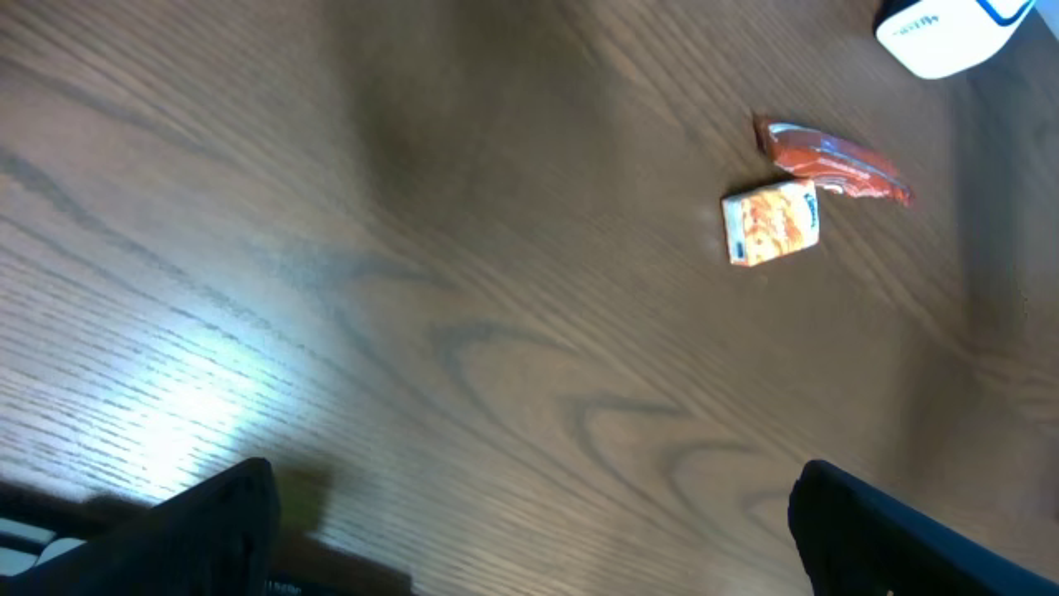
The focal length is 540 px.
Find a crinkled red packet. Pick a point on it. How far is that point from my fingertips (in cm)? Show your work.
Where the fingertips would meet: pixel (527, 489), depth ≈ 9.5 cm
Crinkled red packet: pixel (821, 158), depth ≈ 42.6 cm
Forward = object depth − fingertip depth = 42.6 − 9.5 = 33.1 cm
Right of the fingertips ≈ 23.2 cm
Down from the fingertips ≈ -14.7 cm
Total distance = √(forward² + right² + down²) = √(33.1² + 23.2² + (-14.7)²) = 43.0 cm
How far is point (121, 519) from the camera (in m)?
0.297
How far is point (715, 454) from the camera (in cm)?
44.9
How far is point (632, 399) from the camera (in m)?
0.413
